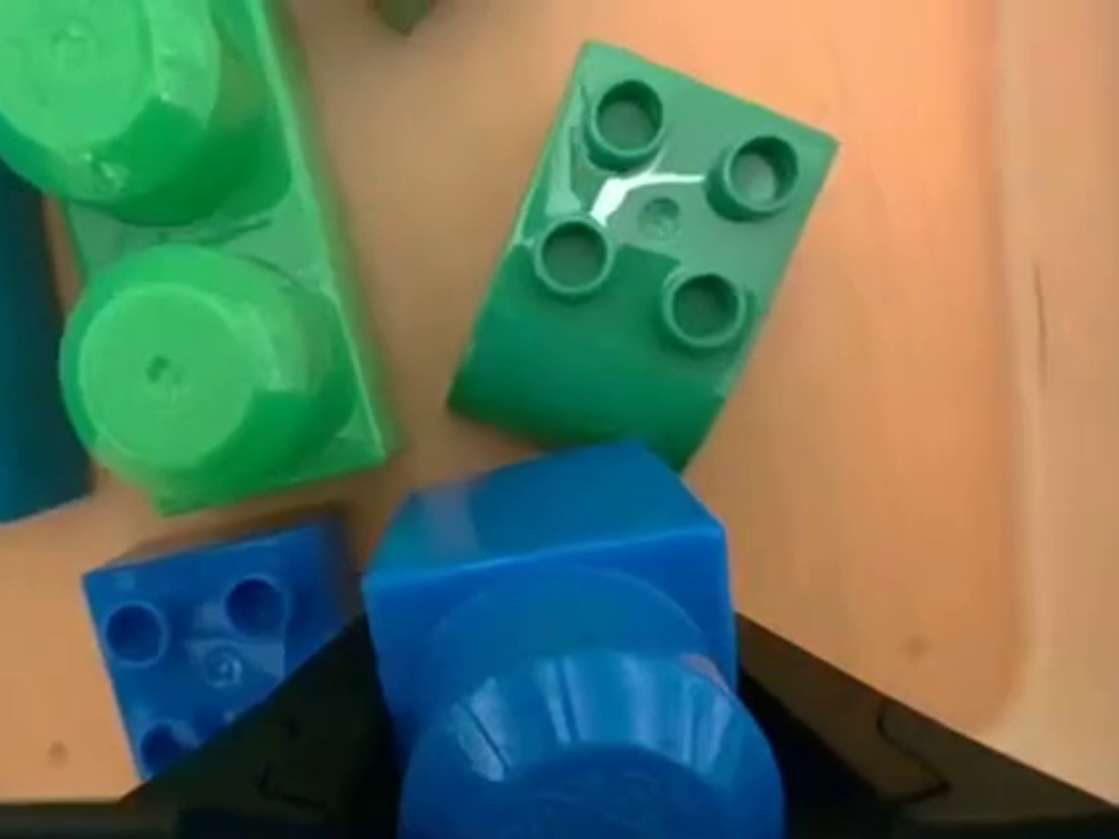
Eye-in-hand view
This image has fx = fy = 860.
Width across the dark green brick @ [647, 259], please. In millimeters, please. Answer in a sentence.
The span of the dark green brick @ [647, 259] from edge to edge is 30 millimeters.
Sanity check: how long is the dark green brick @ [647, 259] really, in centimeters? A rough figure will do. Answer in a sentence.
From one end to the other, the dark green brick @ [647, 259] is roughly 5 centimeters.
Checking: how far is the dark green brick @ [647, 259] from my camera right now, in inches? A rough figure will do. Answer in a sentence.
The depth of the dark green brick @ [647, 259] is 4 inches.
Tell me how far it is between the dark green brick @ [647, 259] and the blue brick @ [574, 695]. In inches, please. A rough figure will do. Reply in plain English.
Straight-line distance, the dark green brick @ [647, 259] to the blue brick @ [574, 695]: 2 inches.
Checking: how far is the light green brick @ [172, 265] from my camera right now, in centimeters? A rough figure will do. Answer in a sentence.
The light green brick @ [172, 265] appears at a camera distance of 8 centimeters.
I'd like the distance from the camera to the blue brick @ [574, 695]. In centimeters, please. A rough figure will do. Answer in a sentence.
From where the picture was taken, the blue brick @ [574, 695] is about 6 centimeters away.
